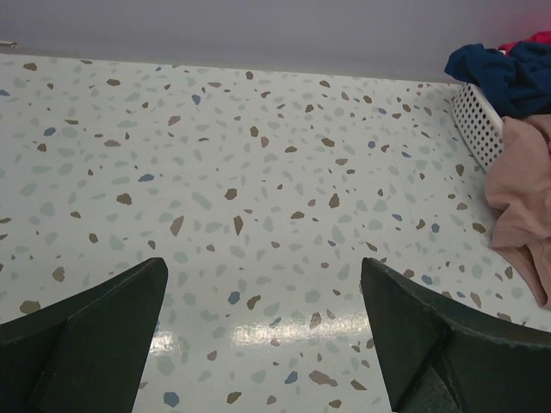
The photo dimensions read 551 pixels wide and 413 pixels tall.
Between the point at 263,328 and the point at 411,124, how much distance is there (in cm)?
41.0

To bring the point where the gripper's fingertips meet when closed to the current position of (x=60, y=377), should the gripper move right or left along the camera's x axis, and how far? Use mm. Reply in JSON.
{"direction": "left", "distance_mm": 42}

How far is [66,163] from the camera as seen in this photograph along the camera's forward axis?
41.9 cm

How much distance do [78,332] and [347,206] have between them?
1.332 ft

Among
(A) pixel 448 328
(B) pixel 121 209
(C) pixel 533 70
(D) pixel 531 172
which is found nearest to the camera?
(A) pixel 448 328

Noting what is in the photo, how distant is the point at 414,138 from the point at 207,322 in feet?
1.384

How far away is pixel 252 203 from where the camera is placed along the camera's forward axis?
0.438m

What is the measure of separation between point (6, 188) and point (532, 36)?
84.0 cm

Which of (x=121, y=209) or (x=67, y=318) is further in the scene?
(x=121, y=209)

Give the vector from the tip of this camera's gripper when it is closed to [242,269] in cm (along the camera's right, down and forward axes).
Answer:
(-3.7, 4.6, 24.5)

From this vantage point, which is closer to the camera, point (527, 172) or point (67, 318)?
point (67, 318)

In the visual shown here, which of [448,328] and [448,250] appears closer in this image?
[448,328]

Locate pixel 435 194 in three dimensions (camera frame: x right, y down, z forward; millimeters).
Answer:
(230, -23, 498)

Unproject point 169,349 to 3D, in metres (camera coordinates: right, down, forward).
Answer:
(-0.114, 0.144, 0.341)

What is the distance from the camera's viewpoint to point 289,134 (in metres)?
0.504

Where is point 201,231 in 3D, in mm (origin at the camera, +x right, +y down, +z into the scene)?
(-97, 27, 407)

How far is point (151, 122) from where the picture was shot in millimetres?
471

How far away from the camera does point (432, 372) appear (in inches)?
3.21

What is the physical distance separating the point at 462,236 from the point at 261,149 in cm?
31.1

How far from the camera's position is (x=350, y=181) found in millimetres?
482

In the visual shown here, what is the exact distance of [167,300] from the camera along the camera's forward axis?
363 mm

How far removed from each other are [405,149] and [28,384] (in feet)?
1.778

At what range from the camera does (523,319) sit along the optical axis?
425 mm

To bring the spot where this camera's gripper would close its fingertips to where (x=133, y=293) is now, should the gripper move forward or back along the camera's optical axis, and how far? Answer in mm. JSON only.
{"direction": "back", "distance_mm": 35}

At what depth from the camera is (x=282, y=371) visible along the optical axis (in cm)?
34.9

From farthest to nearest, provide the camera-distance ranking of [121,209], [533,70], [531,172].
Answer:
[533,70]
[531,172]
[121,209]

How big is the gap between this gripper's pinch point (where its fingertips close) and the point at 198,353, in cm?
24.4
